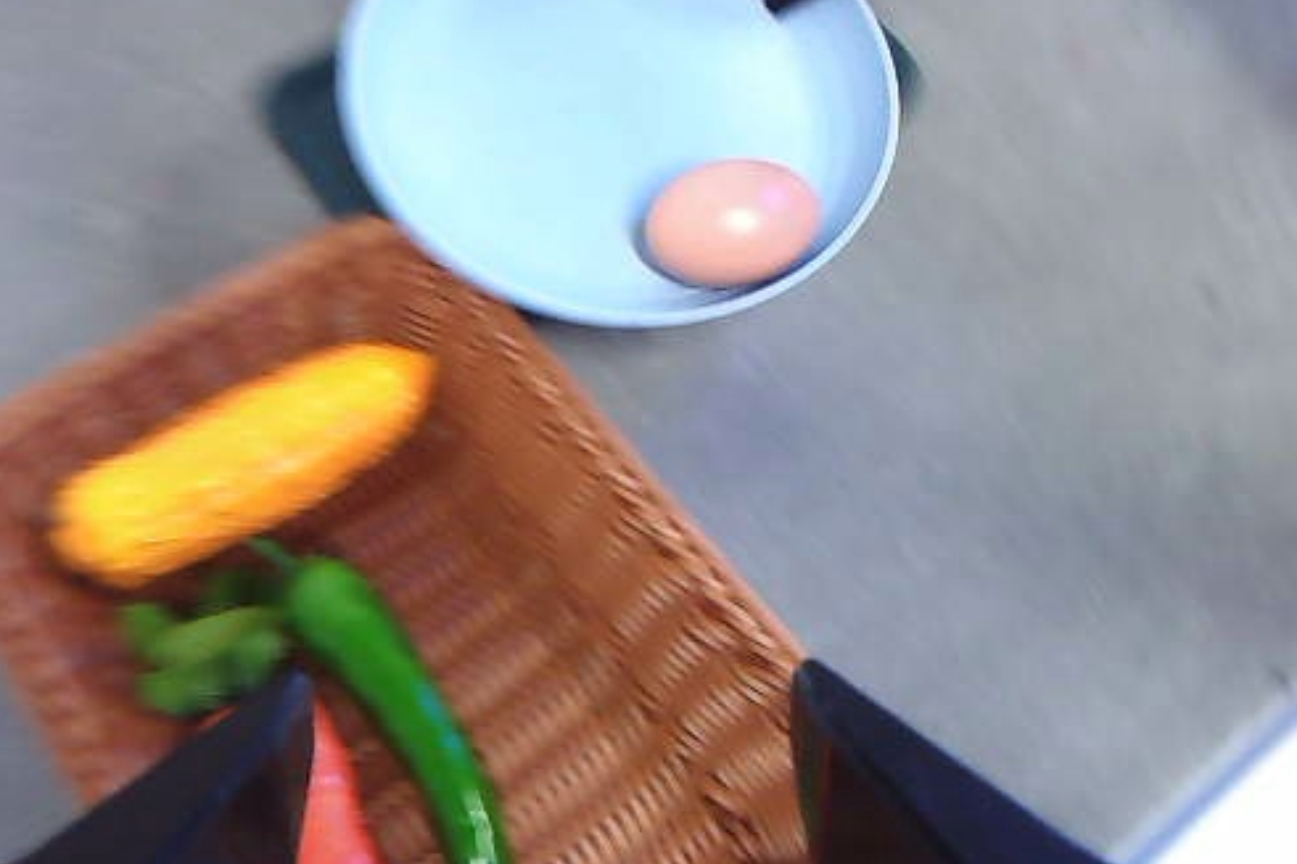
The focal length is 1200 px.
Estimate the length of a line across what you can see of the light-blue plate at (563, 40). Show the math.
Actual size ≈ 22.2 cm
Edges: (339, 95), (896, 95)
Size in the image = 896 - 339 = 557 px
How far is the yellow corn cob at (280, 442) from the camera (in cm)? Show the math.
Actual size ≈ 14.1 cm
Edges: (58, 554), (431, 367)
Size in the image = sqrt((431 - 58)^2 + (554 - 367)^2) = 417 px
Depth = focal length * actual size / size in the image = 1200 * 14.1 / 417 = 40.6 cm
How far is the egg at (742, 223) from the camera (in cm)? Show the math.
Actual size ≈ 6.8 cm
Edges: (645, 223), (820, 223)
Size in the image = 820 - 645 = 175 px
Depth = focal length * actual size / size in the image = 1200 * 6.8 / 175 = 46.6 cm
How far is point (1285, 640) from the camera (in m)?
0.452
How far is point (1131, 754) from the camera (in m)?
0.430
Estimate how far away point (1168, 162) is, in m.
0.558
